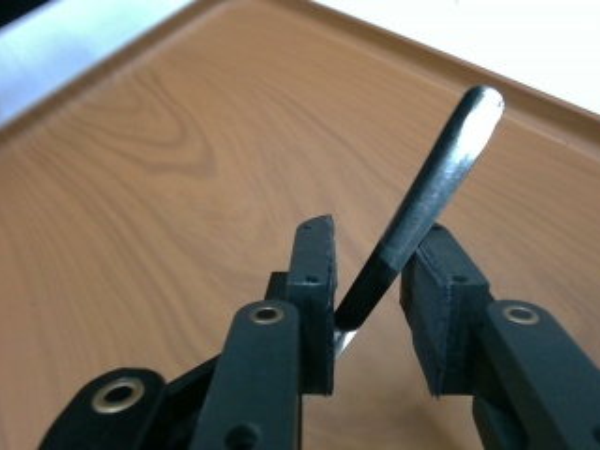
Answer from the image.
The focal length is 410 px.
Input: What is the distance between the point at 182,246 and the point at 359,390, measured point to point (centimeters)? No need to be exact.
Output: Approx. 11 cm
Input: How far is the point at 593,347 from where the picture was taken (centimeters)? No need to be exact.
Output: Approx. 12 cm
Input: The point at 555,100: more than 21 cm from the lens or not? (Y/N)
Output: N
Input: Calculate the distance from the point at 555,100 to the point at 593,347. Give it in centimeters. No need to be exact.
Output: Approx. 10 cm
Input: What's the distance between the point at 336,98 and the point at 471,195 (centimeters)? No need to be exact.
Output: Approx. 10 cm
